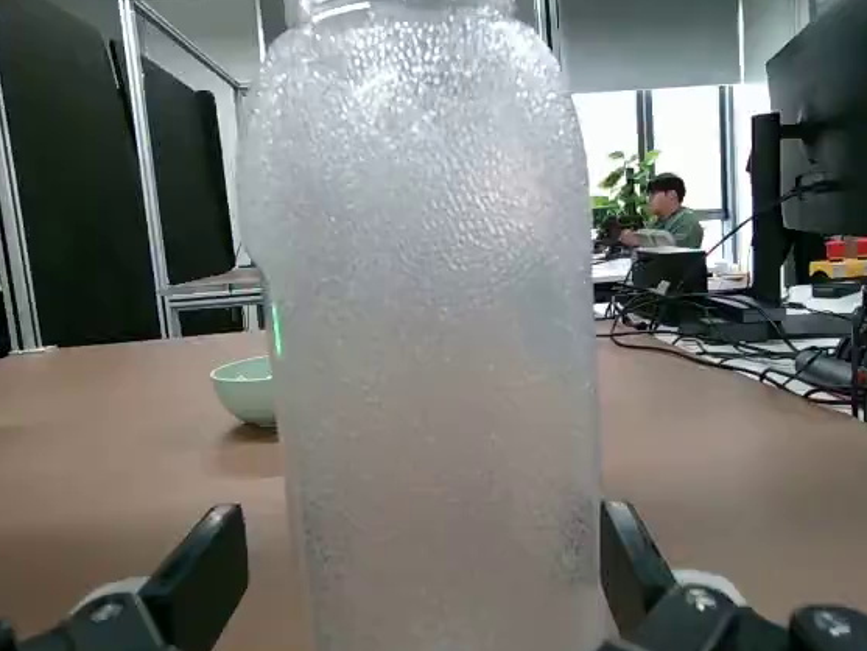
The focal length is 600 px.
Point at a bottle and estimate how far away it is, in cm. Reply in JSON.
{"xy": [416, 203], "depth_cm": 12.0}
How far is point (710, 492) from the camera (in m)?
0.391
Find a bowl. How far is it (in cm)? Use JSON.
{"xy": [243, 382], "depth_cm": 56.2}
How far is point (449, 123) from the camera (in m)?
0.121
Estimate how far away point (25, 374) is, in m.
1.016
